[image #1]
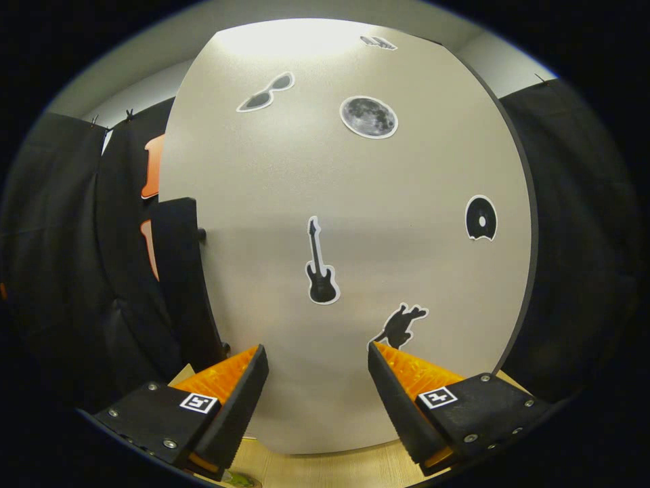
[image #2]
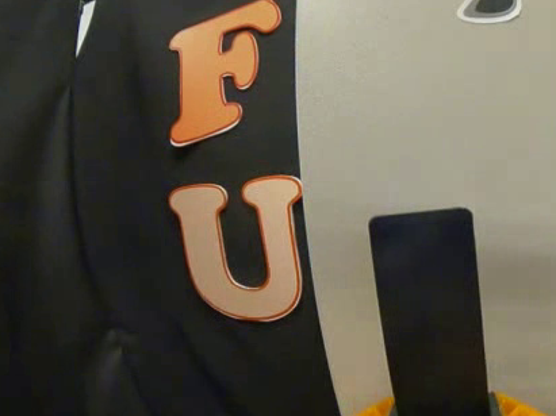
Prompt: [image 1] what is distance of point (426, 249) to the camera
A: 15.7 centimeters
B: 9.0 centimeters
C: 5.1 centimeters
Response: A

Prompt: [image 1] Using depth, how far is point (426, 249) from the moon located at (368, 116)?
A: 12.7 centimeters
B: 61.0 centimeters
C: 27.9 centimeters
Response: A

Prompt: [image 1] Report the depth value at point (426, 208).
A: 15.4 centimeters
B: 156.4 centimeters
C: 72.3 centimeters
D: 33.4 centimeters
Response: A

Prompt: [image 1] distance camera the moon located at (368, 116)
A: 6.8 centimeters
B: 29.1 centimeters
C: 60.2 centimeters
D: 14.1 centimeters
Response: D

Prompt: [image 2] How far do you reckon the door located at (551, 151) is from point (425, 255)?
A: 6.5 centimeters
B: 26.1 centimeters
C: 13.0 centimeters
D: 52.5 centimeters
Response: A

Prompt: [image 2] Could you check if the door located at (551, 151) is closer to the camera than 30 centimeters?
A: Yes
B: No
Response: A

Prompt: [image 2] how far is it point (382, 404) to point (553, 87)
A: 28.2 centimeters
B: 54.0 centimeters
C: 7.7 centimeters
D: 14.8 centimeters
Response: D

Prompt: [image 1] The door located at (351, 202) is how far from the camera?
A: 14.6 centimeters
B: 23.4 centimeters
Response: A

